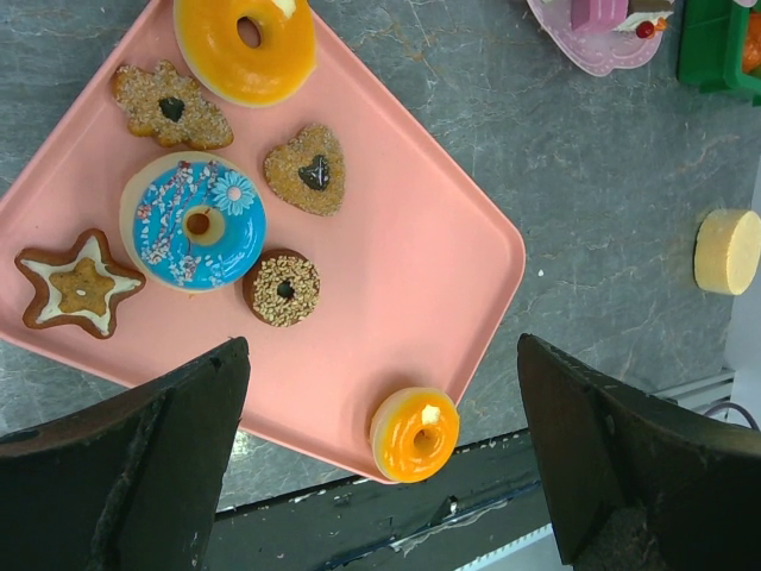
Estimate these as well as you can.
Turning the picture a quarter turn counterclockwise, is the big toy donut @ (245, 41) then above or below the star-shaped toy cookie?
Answer: Above.
Which side of the star-shaped toy cookie is its near side to the gripper, left or right, as the camera sees it?
Answer: Right.
Turning the photo 90 degrees so its left edge becomes the bottom, would the blue-glazed toy donut @ (194, 223) be above or below the gripper?
Answer: Below.
Which sideways direction, right or left, would bring the gripper nearer to the blue-glazed toy donut @ (194, 223) as the camera sees it?
Answer: Left.
With y measured downward from the top of the image, whose center has the lower y number, the star-shaped toy cookie or the big toy donut @ (245, 41)?
Answer: The big toy donut.
